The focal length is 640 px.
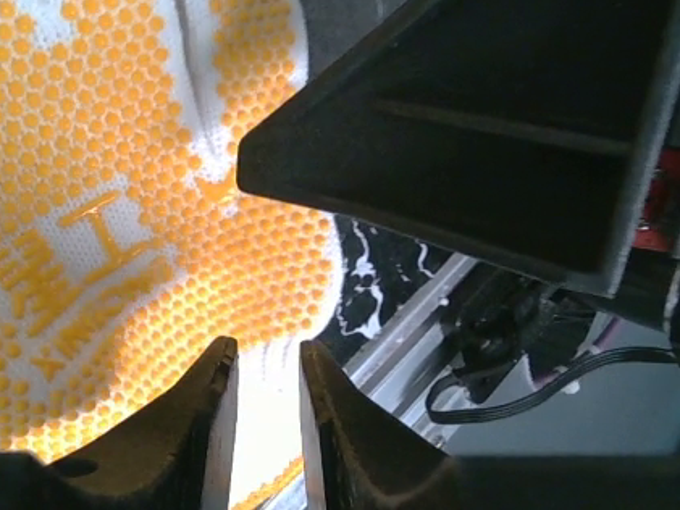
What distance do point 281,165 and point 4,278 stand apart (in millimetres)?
64

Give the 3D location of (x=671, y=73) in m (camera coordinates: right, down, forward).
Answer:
(0.048, -0.026, 0.098)

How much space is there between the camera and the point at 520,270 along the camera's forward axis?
116mm

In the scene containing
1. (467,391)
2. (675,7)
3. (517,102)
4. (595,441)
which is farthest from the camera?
(595,441)

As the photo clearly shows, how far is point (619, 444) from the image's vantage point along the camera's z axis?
21.53 inches

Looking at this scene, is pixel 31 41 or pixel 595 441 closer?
pixel 31 41

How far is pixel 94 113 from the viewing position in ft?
0.446

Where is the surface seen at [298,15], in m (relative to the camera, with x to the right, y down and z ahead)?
(-0.011, -0.061, 0.163)

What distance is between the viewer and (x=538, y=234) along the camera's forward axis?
0.391ft

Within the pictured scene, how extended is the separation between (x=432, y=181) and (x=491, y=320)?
0.645ft

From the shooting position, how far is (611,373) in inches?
18.71

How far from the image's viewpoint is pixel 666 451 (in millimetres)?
664

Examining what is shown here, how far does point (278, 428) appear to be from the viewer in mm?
189

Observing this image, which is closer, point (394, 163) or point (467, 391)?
point (394, 163)

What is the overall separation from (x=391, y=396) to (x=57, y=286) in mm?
179

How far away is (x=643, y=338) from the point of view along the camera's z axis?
483 mm

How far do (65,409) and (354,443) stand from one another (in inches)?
3.24
